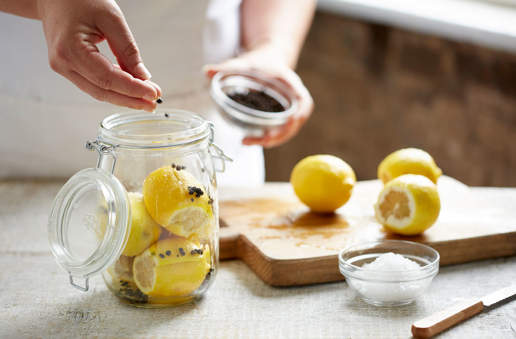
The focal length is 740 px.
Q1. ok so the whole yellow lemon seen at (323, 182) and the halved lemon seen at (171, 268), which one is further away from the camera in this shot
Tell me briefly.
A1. Looks like the whole yellow lemon.

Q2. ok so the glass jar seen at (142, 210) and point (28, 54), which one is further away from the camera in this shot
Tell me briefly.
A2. Looks like point (28, 54).

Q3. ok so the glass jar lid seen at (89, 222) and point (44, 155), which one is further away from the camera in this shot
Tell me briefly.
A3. Looks like point (44, 155).

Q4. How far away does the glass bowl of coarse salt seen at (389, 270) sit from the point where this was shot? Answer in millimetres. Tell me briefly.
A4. 670 millimeters.

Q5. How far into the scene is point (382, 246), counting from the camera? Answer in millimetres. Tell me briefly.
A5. 732 millimeters or so.

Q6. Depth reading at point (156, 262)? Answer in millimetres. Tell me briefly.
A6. 643 millimeters from the camera.

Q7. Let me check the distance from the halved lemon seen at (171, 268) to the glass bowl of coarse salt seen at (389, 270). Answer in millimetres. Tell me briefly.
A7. Somewhere around 194 millimeters.

